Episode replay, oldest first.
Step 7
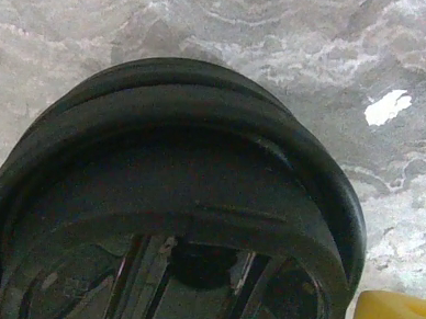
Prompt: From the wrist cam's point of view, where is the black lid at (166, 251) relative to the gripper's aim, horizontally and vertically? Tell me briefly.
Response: Go 0.0cm left and 2.4cm up.

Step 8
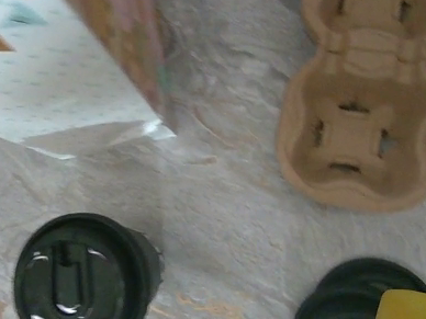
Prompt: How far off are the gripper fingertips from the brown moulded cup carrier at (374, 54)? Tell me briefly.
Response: That's about 26.2cm.

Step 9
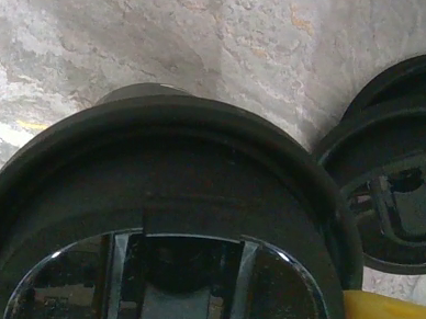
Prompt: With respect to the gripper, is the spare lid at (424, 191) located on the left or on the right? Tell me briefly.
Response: Right.

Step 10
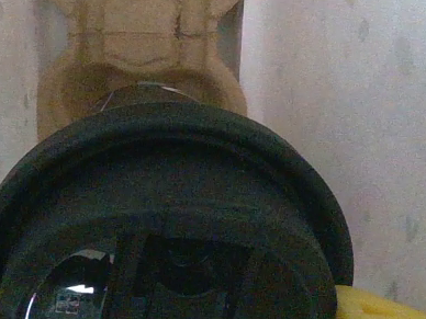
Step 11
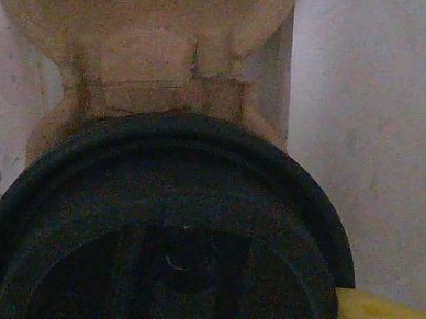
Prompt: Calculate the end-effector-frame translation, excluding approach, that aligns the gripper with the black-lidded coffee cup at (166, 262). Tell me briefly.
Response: 0.0cm left and 2.0cm up.

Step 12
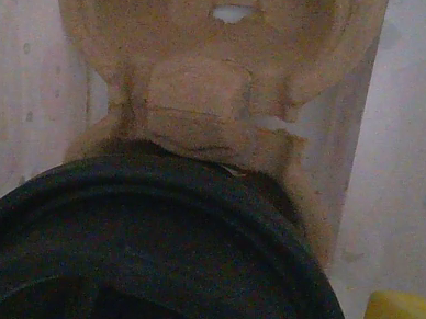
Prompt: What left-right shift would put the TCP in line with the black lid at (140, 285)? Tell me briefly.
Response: Around 0.5cm left.

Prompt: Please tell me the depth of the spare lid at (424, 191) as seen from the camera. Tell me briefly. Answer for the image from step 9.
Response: Estimated at 17.2cm.

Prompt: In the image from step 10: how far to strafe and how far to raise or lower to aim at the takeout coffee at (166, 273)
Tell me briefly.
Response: Shift 0.0cm left and 2.0cm up.

